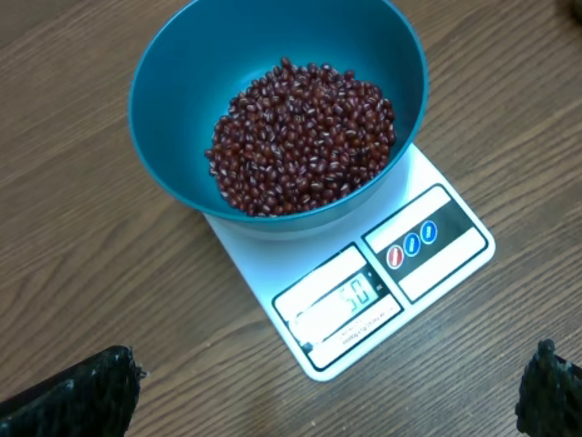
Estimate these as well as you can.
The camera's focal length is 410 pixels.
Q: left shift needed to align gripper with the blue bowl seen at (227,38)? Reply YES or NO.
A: YES
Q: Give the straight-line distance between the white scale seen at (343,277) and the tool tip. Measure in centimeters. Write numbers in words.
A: Seventeen centimetres
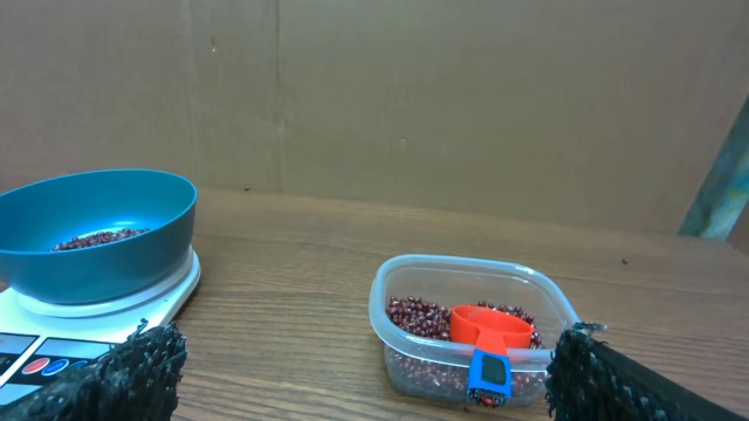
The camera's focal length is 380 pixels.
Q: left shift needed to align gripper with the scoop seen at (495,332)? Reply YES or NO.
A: NO
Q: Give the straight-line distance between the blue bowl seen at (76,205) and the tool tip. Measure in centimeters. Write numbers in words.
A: Forty-two centimetres
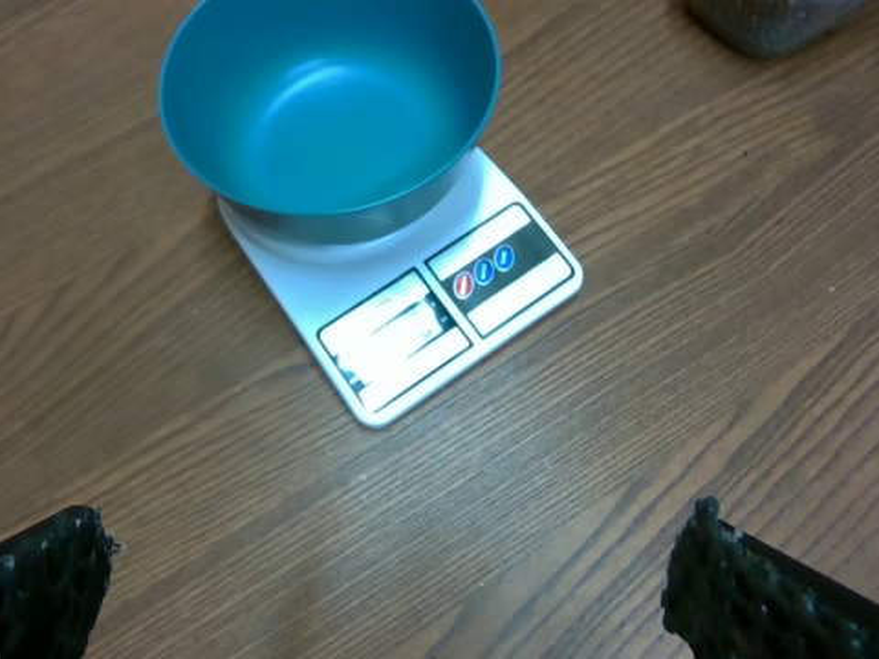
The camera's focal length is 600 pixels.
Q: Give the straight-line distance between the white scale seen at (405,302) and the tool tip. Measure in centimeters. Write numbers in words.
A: Twenty-four centimetres
